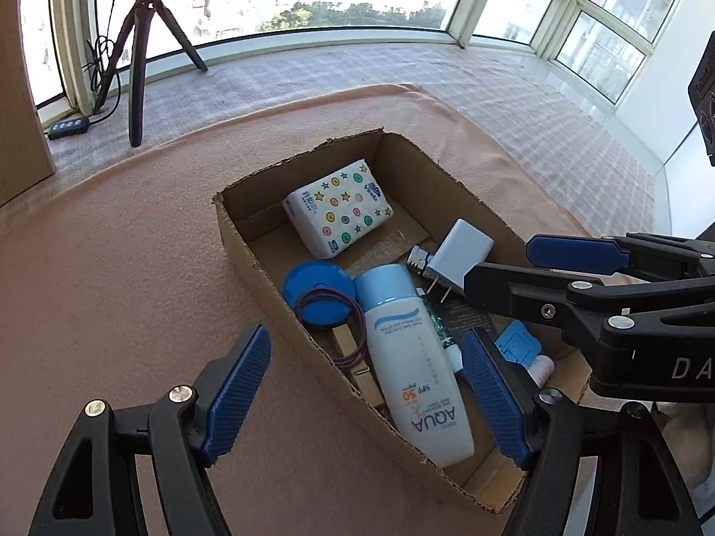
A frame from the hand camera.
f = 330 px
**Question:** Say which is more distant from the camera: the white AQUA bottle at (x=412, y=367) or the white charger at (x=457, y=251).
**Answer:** the white charger

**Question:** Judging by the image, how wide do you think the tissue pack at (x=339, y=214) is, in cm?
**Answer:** approx. 8 cm

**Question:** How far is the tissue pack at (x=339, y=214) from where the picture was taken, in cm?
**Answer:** approx. 24 cm

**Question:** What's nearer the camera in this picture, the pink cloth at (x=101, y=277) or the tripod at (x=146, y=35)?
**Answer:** the pink cloth

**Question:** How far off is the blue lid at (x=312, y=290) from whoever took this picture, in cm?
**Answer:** approx. 23 cm

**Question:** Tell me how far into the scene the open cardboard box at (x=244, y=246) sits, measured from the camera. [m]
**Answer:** approx. 0.18 m

